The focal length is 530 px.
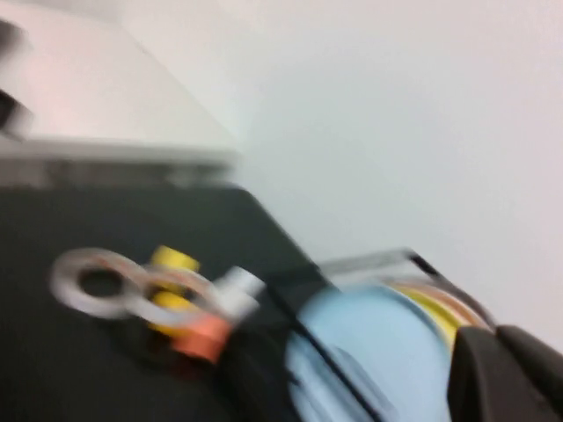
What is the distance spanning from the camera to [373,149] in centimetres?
79.5

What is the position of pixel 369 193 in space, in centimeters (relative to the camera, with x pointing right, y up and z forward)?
(13.5, 4.4, 80.6)

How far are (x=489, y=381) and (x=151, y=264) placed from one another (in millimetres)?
632

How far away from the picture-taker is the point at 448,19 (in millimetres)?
704

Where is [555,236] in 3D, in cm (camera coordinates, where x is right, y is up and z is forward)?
(32.3, -1.7, 63.2)

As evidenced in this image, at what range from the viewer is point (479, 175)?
68.7 cm

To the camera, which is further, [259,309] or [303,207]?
[303,207]

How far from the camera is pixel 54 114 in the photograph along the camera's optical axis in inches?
33.84

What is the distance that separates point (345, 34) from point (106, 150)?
42.0cm

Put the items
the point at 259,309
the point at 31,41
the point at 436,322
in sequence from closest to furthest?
the point at 436,322 → the point at 259,309 → the point at 31,41

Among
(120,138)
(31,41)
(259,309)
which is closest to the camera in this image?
(259,309)

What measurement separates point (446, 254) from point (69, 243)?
0.491 meters

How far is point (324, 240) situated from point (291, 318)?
21.7 cm

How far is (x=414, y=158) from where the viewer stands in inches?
29.46

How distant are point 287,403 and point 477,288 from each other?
0.302 meters

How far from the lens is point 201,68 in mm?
1080

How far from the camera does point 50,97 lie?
899 millimetres

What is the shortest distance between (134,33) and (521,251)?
971 millimetres

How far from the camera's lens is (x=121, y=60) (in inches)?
45.65

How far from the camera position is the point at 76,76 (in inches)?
39.58

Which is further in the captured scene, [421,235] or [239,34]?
[239,34]

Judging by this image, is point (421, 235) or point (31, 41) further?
point (31, 41)

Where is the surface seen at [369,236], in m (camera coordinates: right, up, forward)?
(0.137, -0.020, 0.809)
